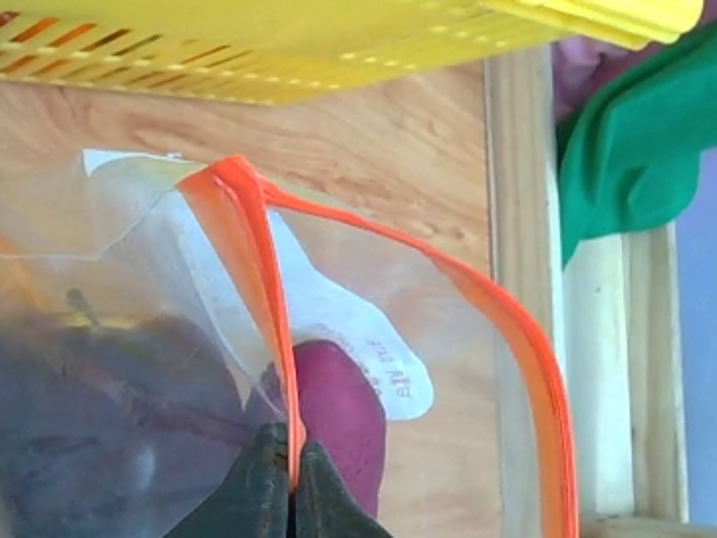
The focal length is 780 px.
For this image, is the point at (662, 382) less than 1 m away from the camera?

Yes.

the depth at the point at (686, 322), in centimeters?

Estimated at 80.5 cm.

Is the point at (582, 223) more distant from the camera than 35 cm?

Yes.

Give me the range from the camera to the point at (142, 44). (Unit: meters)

Around 0.324 m.

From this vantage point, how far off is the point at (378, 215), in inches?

Estimated at 21.8 in.

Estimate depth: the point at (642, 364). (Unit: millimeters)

Roughly 783 mm.

